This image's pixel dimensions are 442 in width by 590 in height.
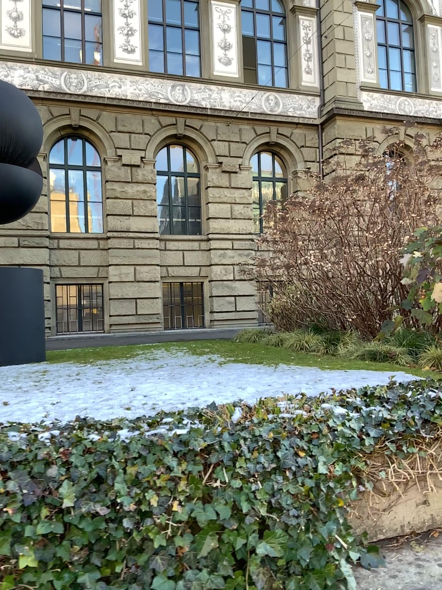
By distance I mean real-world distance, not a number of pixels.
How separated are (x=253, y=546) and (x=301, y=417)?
627 millimetres

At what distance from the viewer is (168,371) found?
4.84 meters

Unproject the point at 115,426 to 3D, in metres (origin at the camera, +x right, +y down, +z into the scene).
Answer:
(-0.43, 0.57, 2.02)

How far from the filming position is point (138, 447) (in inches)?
73.8

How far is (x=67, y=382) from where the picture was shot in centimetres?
428

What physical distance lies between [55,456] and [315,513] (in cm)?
99

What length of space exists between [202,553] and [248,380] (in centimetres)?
244

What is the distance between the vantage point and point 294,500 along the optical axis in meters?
1.83

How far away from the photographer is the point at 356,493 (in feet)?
6.89

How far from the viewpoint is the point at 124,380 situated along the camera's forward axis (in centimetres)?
427

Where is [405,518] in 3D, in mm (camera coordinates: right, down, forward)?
(852, 1057, 2246)

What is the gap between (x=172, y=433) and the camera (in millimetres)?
1999

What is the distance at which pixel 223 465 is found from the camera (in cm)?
185

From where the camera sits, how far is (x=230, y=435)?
2002mm

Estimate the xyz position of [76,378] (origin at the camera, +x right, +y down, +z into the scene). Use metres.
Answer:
(-1.35, 0.84, 4.58)

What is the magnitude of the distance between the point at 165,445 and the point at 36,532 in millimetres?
537

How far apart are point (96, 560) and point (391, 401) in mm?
1536
